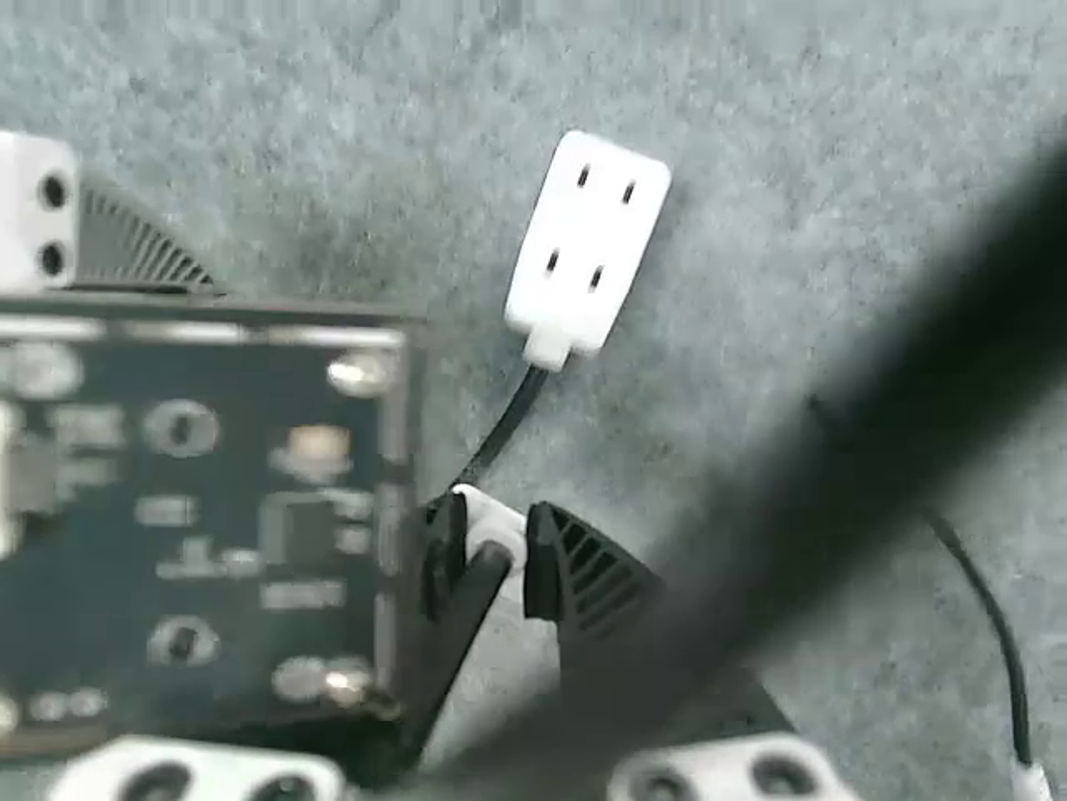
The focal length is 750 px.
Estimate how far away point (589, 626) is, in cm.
10.0
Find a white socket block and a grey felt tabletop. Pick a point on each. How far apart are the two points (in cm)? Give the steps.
White socket block: at (587, 251), depth ~ 19.0 cm
Grey felt tabletop: at (801, 151), depth ~ 21.1 cm
Difference in the image plane ~ 6.9 cm
Depth difference = 21.1 - 19.0 = 2.1 cm
Straight-line distance = sqrt(difference in the image plane**2 + depth difference**2) = sqrt(6.9**2 + 2.1**2) = 7.2 cm
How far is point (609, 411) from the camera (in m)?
0.210
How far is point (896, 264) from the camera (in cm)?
21.7
